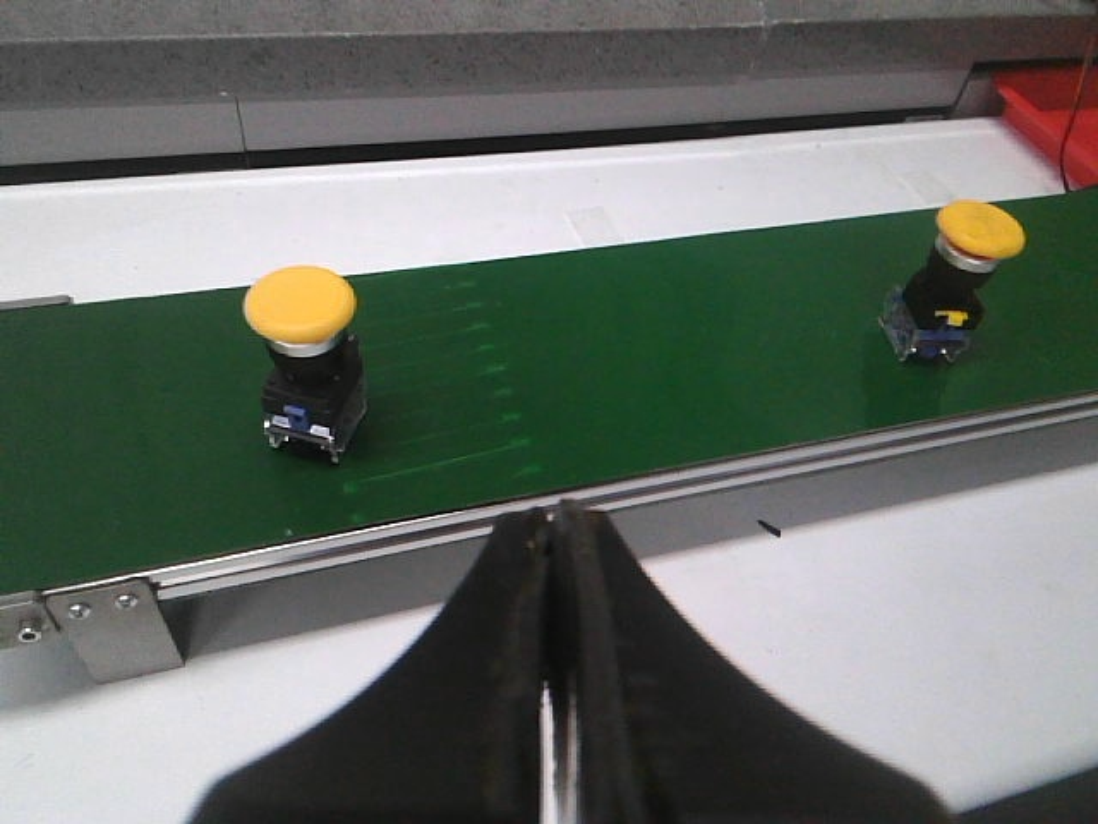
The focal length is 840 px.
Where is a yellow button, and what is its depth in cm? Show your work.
Position in the image: (299, 304)
Endpoints: (244, 305), (354, 305)
Span in pixels = 354 - 244 = 110 px
Physical span ~ 3.8 cm
Distance = focal length * physical span / span in pixels = 840 * 3.8 / 110 = 29.0 cm
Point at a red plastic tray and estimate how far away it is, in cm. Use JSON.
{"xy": [1038, 95], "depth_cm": 74.3}
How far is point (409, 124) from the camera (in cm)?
60.2
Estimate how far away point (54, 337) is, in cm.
37.3
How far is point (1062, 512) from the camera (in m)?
0.448
